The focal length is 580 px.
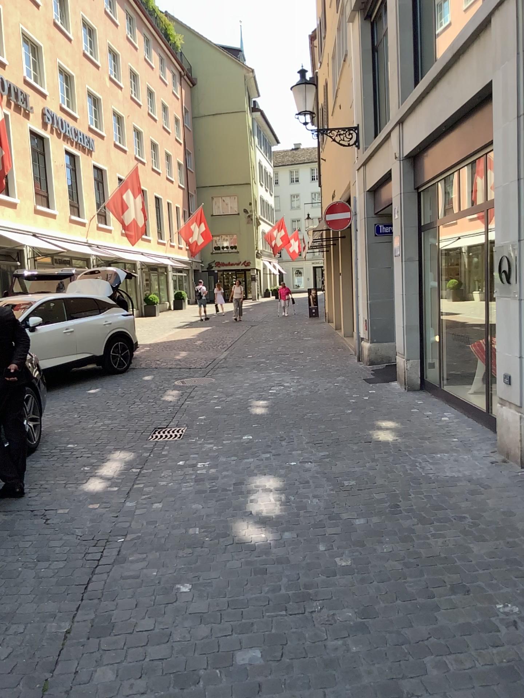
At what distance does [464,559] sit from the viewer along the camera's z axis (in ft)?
10.4

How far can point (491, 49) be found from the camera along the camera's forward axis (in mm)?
4547

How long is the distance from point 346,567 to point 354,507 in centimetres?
85

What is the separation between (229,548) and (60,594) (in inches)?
38.7

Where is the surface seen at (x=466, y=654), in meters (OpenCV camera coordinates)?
(0.84, 1.27, 2.39)

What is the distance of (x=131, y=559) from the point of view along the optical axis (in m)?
3.47

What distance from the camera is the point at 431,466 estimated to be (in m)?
4.71

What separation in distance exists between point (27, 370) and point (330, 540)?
2955 millimetres

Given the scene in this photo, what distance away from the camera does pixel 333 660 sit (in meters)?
2.43

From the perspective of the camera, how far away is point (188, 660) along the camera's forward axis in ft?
8.23

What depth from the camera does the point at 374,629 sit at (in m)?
2.61

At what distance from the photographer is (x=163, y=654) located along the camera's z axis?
256cm

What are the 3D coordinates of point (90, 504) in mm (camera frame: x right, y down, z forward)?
(-1294, 1179, 4352)

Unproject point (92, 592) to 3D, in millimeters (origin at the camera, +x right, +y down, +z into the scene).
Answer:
(-913, 1313, 3119)

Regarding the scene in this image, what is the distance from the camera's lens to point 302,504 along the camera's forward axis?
4.14 metres
